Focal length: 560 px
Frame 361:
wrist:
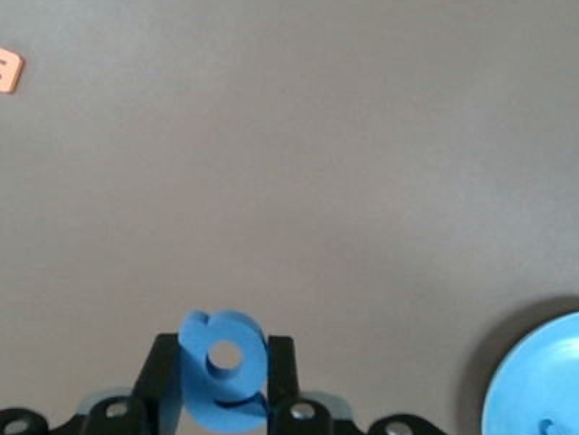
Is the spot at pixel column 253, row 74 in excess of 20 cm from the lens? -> yes
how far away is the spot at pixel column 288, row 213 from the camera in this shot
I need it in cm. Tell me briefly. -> Somewhere near 47.0 cm.
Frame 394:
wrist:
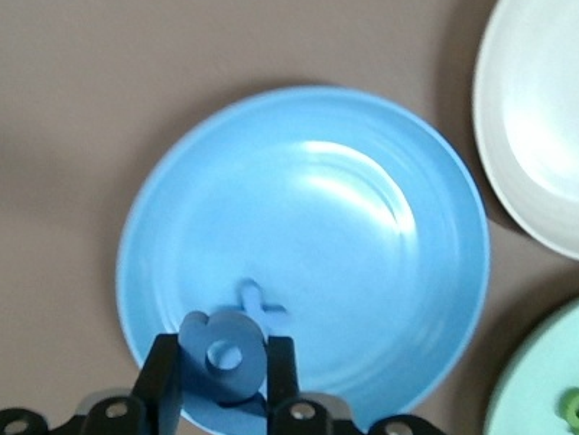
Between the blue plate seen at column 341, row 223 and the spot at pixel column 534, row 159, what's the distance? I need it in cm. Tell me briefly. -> About 12.0 cm.
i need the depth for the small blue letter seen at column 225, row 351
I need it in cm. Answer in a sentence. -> It's 15.3 cm away.
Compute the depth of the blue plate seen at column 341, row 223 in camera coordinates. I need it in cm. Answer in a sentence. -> That's 31.0 cm.
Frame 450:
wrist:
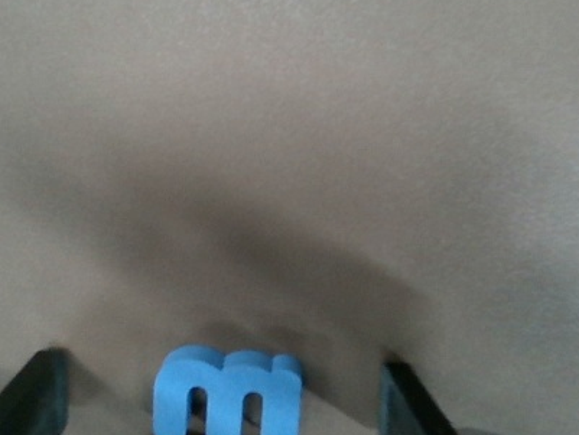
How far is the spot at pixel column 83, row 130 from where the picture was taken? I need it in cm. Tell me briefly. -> Somewhere near 12.9 cm.
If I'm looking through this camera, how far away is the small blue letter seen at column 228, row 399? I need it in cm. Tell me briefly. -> Somewhere near 14.0 cm.
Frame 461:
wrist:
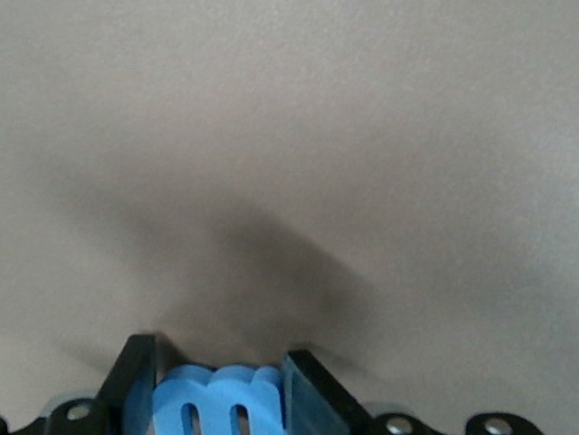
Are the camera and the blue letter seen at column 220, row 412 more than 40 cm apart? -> no
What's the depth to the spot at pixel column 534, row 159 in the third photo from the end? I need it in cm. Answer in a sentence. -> It's 32.8 cm away.
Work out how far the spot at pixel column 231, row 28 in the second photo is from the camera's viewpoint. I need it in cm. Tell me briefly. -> Looks like 27.5 cm.
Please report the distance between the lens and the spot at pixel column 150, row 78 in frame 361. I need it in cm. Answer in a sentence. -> That's 44.2 cm.
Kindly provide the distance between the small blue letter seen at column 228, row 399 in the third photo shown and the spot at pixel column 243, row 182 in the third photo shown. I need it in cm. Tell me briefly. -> Estimated: 5.3 cm.
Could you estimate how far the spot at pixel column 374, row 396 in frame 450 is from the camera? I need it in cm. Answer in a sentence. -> It's about 14.9 cm away.
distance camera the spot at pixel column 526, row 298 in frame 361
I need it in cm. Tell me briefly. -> 50.1 cm from the camera.
